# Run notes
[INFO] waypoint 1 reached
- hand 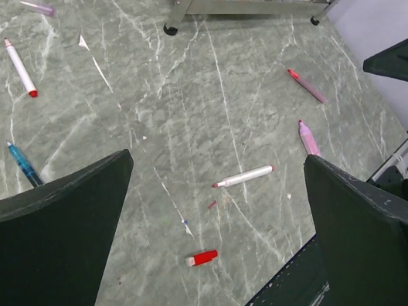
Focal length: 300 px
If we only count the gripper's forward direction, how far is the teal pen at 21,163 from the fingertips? About 0.090 meters.
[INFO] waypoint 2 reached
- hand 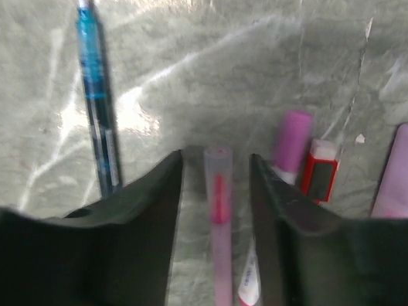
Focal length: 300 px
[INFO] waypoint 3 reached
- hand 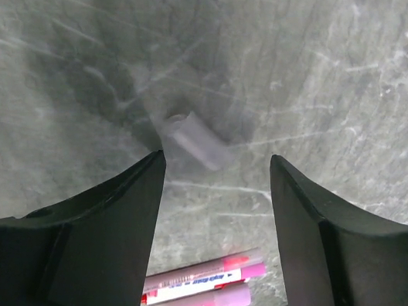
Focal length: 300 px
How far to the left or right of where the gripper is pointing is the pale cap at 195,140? Roughly 0.011 meters to the left.
